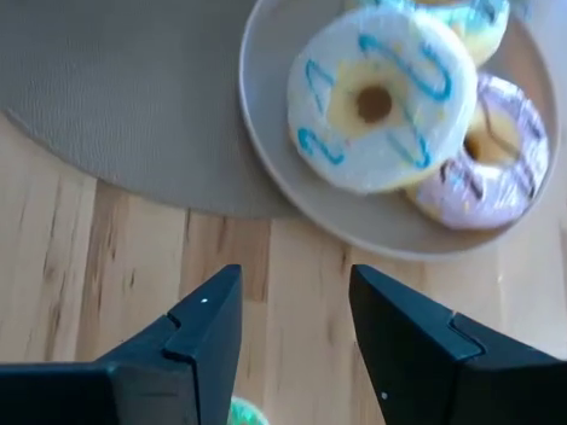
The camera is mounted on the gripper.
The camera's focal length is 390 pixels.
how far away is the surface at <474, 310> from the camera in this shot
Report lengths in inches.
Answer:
Roughly 8.8 inches
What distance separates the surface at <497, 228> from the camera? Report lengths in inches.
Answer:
Roughly 8.2 inches
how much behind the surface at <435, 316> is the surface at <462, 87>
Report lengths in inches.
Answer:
Roughly 3.5 inches
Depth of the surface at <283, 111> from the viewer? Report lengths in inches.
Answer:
Roughly 8.2 inches
